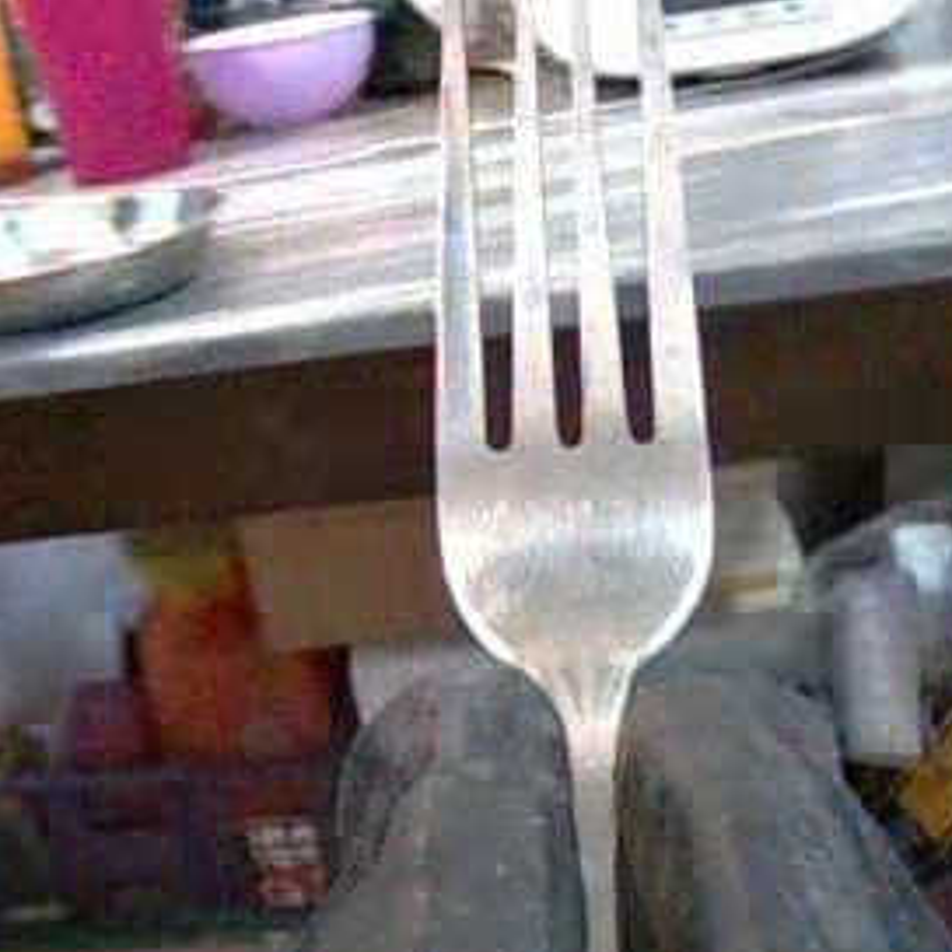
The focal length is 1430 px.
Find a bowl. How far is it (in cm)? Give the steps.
Location: (288, 71)
Endpoints: (206, 90), (373, 53)
Size in the image = √((373 − 206)² + (90 − 53)²) = 171 px
Physical size ≈ 11.8 cm
Depth = focal length × physical size ÷ size in the image = 1430 × 11.8 ÷ 171 = 98.7 cm
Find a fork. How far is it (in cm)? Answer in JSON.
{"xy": [575, 547], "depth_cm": 11.5}
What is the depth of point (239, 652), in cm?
120.1
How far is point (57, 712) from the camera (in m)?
1.299
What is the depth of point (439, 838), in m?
0.073
